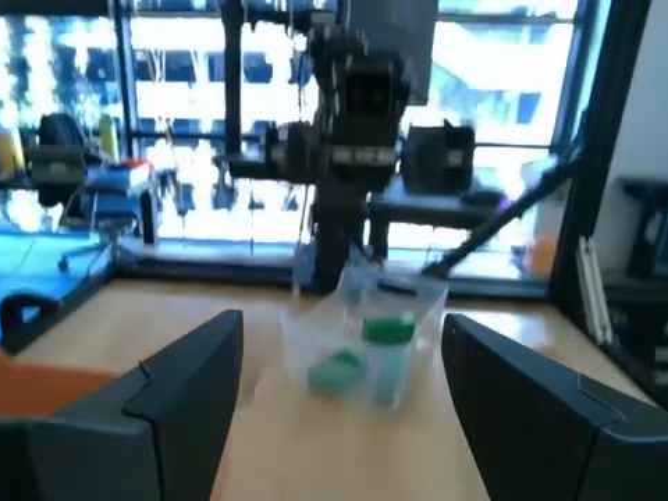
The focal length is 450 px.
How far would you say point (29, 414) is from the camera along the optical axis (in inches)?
14.38

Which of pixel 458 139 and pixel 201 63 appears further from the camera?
pixel 201 63

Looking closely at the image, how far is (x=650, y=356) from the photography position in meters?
0.742

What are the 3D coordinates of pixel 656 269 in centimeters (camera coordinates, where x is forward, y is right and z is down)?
(320.1, 219.3, 12.9)

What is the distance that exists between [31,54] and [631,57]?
12.055 feet

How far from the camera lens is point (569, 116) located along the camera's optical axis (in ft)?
10.940

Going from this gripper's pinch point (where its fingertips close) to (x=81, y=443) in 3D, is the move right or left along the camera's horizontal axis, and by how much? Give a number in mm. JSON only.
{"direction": "left", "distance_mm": 27}

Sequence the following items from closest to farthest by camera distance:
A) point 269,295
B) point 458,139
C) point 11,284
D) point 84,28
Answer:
point 458,139
point 269,295
point 11,284
point 84,28

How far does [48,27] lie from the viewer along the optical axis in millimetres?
2987

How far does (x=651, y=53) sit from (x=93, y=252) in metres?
3.937

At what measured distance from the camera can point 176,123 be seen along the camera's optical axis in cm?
323.3

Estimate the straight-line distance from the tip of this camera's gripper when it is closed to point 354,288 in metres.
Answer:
0.511

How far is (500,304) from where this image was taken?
734mm

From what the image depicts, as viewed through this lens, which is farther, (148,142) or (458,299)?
(148,142)

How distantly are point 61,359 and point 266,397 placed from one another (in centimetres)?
24.9

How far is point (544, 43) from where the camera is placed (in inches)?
127.41

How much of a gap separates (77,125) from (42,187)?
95.8 cm

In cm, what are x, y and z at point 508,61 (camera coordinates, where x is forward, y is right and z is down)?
(327.2, 123.0, -133.6)

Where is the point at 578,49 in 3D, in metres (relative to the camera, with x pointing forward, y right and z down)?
(3.205, 1.675, -1.385)

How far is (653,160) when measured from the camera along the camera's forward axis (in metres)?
3.149

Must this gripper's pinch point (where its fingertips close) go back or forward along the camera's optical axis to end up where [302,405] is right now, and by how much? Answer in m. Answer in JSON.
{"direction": "forward", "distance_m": 0.350}

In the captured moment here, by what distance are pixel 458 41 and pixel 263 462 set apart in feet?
11.201

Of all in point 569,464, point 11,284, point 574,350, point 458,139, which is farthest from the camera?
point 11,284

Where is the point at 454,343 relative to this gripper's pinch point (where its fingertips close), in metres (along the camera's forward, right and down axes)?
(-0.011, 0.023, 0.000)

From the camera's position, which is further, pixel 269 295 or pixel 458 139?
pixel 269 295

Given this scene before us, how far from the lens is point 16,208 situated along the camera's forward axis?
3218mm

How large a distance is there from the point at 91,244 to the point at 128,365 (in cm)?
318.3
